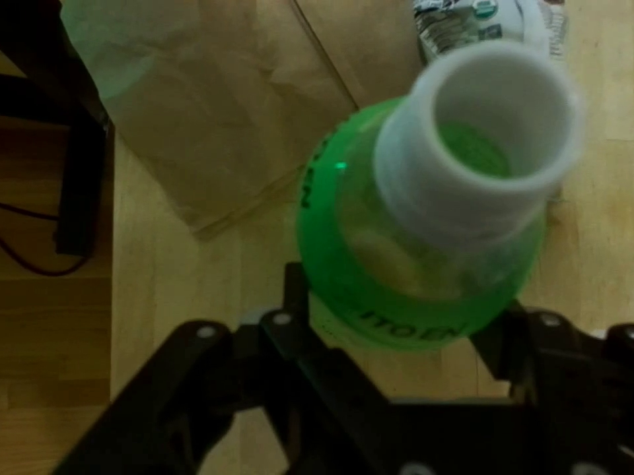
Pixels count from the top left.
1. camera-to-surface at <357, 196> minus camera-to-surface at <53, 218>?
-0.964 m.
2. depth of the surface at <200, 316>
0.257 m.
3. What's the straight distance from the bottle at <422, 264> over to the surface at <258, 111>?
0.173 m.
